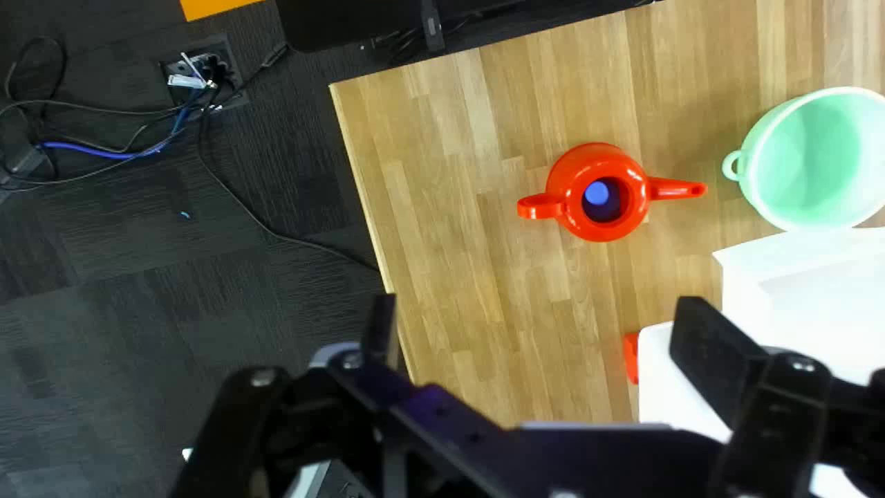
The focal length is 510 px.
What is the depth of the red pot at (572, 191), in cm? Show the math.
True span: about 9.9 cm
Opposite edges: (595, 241), (626, 154)
Apparent span = sqrt((626 - 595)^2 + (241 - 154)^2) = 92 px
Depth = focal length * true span / apparent span = 510 * 9.9 / 92 = 54.9 cm
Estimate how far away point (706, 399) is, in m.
0.141
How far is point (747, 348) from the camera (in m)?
0.127
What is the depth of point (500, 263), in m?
0.663
